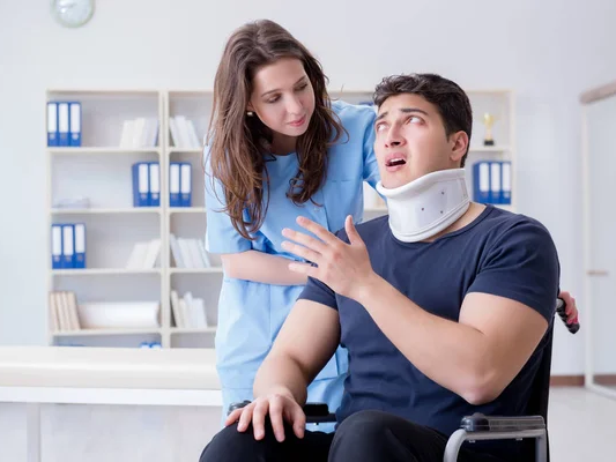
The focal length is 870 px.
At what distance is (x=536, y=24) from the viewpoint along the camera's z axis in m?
5.39

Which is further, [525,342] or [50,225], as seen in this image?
[50,225]

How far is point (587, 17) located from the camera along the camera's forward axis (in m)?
5.41

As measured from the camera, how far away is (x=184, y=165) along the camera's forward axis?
16.4 feet

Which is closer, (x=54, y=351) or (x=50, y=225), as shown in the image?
(x=54, y=351)

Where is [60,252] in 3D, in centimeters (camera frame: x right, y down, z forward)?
(-141, 12, 495)

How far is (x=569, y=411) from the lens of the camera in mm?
4609

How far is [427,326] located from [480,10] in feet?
14.4

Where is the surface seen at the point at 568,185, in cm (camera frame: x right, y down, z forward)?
(163, -29, 543)

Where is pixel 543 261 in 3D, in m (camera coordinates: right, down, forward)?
(0.39, 0.05, 1.44)

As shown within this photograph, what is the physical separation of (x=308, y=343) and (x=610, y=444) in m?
2.66

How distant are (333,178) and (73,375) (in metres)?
1.20

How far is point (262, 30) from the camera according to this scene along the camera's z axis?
1.83m

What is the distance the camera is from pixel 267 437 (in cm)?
143

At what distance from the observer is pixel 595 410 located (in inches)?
183

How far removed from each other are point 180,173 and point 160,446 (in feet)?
5.46

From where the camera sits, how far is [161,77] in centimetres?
527

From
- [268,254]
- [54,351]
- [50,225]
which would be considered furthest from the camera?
[50,225]

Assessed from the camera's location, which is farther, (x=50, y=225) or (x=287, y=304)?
(x=50, y=225)

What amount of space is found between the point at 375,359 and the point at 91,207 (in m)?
3.97

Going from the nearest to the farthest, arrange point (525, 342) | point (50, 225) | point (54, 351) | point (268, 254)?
point (525, 342), point (268, 254), point (54, 351), point (50, 225)

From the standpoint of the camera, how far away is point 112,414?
4788mm

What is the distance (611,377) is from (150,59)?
3.48 metres
